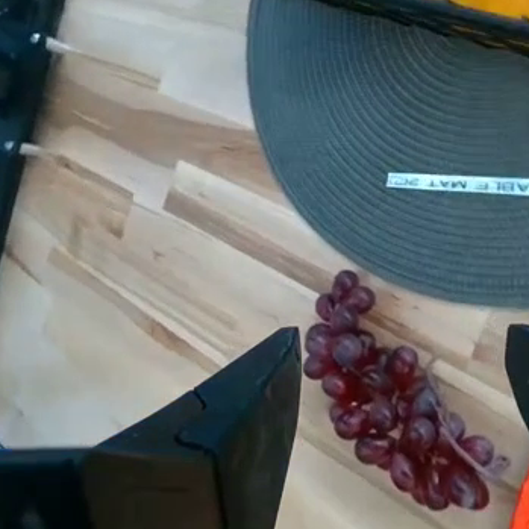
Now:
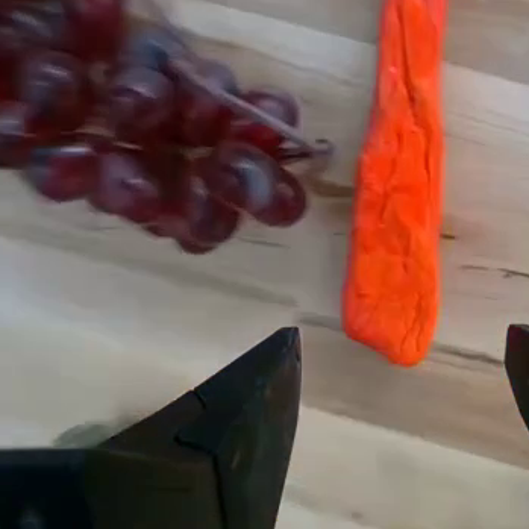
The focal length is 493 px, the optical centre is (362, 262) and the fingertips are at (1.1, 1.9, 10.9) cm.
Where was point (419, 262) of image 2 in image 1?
out of view
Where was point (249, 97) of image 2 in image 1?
[468, 446]
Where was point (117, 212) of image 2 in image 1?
[394, 481]
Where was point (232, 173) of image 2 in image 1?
[456, 487]
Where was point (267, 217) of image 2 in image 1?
[467, 508]
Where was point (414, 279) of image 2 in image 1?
out of view
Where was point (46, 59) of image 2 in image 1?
[379, 399]
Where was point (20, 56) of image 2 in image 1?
[369, 396]
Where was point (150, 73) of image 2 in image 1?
[426, 421]
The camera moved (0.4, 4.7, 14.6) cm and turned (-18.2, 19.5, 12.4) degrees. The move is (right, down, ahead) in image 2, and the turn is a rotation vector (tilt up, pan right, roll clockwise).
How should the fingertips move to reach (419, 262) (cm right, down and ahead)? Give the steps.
In image 1: out of view, so can't triangulate
Estimated depth ~ 14.1 cm
Right of the camera = (x - centre x) * depth / focal length = (419 - 362) * 14.1 / 493 = 1.6 cm
Down from the camera = (y - centre y) * depth / focal length = (262 - 262) * 14.1 / 493 = 0.0 cm
Offset = (right, down, depth) - fingertips = (1.6, 0.0, 14.1) - (1.1, 1.9, 10.9) = (0.5, -1.9, 3.2) cm
If I closed now, would that point be between the fingertips? no
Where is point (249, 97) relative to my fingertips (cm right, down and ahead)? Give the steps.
In image 1: (468, 446)
Lens distortion: small
Without the rotation = (468, 446) rotated by (18.2, -19.5, -12.4) degrees = (315, 272)
Shift in y = 272 - 97 = 175 px
Pixels from centre = 272 - 262 = 10 px
Depth = (focal length * move down - pixels from centre * move ahead) / shift = (493 * 4.7 - 10 * 14.6) / 175 = (2317.1 - 146) / 175 = 2171.1 / 175 = 12.4 cm
Right of the camera = (x - centre x) * depth / focal length = (249 - 362) * 12.4 / 493 = -2.8 cm
Down from the camera = (y - centre y) * depth / focal length = (97 - 262) * 12.4 / 493 = -4.2 cm
Offset = (right, down, depth) - fingertips = (-2.8, -4.2, 12.4) - (1.1, 1.9, 10.9) = (-3.9, -6.1, 1.5) cm
If I closed now, would that point be between the fingertips? no
